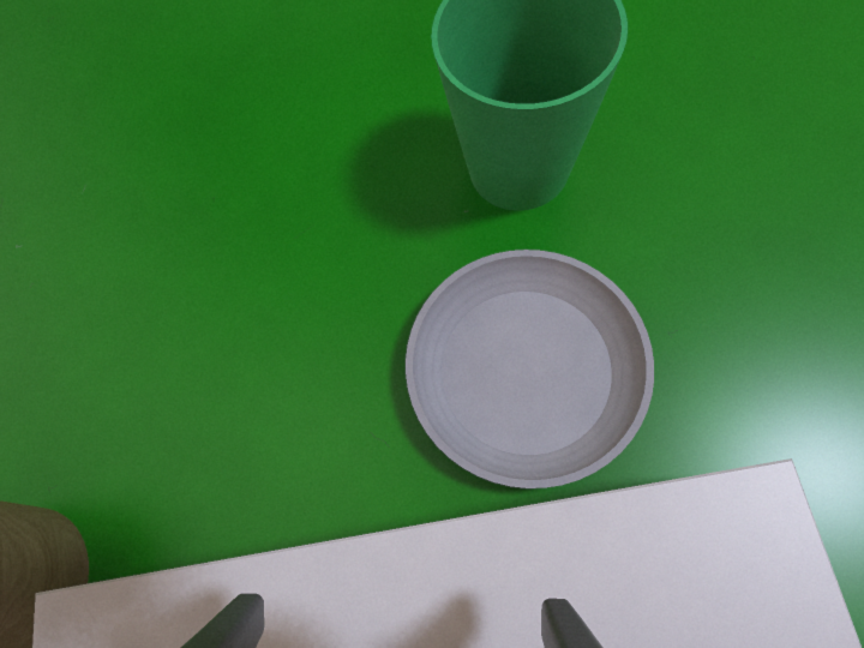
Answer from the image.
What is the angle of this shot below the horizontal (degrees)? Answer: 70 degrees
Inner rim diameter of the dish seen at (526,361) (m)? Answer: 0.10 m
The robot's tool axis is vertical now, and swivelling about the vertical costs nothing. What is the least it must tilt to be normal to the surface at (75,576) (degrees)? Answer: 85 degrees
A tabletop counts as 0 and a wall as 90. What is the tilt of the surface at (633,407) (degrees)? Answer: 58 degrees
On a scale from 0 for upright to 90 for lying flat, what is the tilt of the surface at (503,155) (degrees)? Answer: 7 degrees
